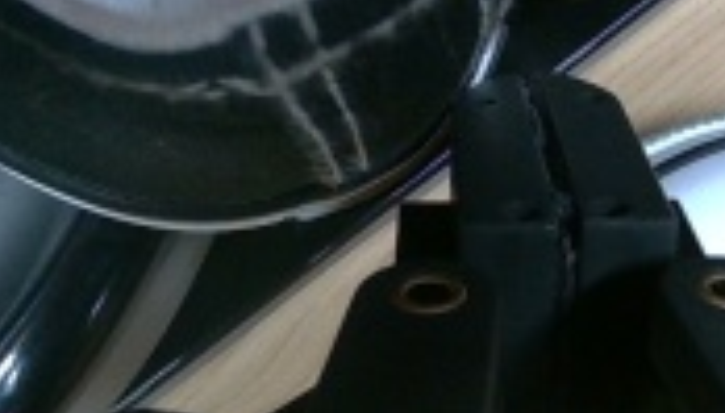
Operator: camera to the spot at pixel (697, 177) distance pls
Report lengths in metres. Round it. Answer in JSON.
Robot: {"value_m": 0.19}
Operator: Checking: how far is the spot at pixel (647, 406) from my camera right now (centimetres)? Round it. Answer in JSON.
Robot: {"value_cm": 9}
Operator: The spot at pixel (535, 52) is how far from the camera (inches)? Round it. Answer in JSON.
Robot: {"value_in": 9}
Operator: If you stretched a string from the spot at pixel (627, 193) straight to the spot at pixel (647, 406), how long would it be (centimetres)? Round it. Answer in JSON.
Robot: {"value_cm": 2}
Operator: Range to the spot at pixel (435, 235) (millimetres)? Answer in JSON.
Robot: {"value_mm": 99}
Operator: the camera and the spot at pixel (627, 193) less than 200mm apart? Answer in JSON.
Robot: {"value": true}
